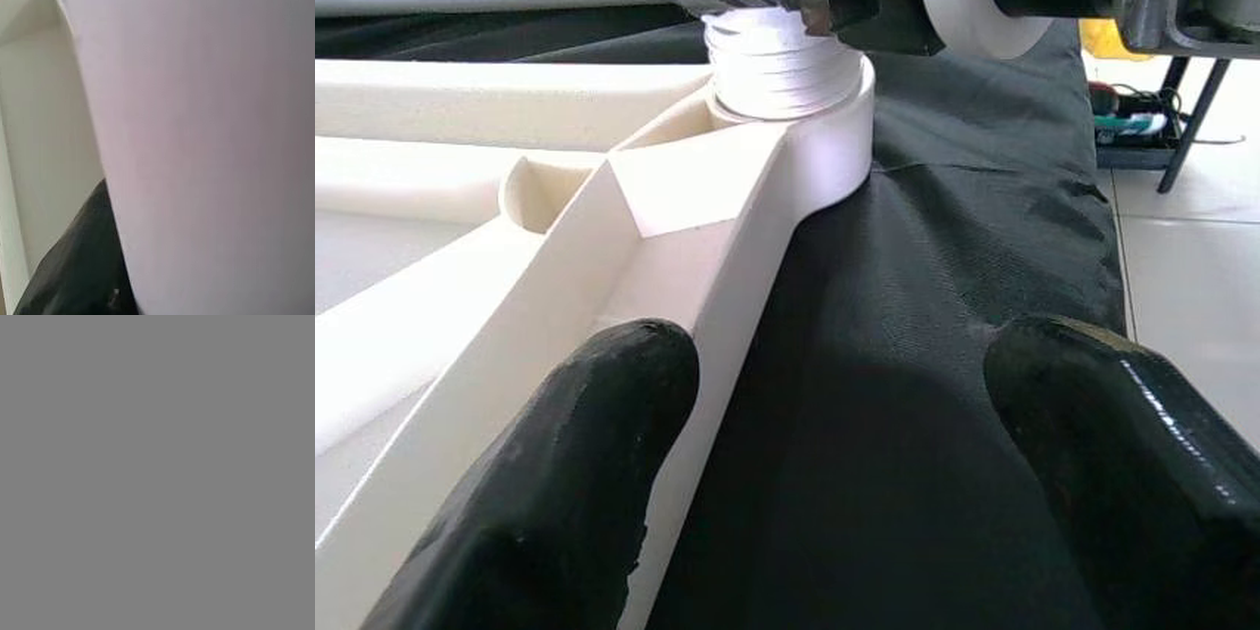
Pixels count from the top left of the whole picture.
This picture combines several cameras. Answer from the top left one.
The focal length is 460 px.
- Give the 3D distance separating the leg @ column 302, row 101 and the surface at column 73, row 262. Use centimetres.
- Roughly 3.7cm
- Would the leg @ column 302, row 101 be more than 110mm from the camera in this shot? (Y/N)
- N
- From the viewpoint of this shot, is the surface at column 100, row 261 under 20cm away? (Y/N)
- Y
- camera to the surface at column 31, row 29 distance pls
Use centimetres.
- Roughly 28.3cm
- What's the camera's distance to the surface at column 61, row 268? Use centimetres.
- Roughly 6.3cm
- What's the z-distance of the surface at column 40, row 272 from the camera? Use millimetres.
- Roughly 64mm
